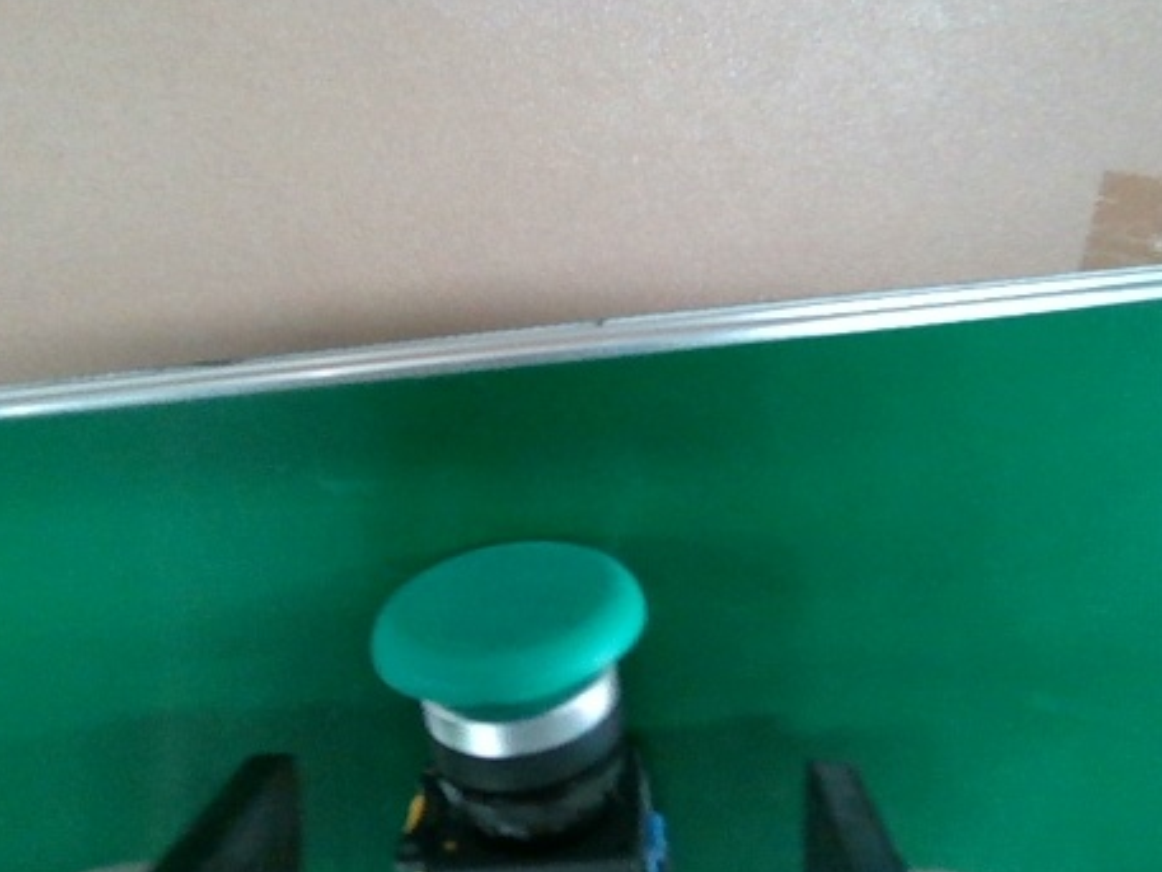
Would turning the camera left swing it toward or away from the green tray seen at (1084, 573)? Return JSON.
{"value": "away from"}
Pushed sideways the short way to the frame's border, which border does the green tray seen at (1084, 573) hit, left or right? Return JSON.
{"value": "right"}
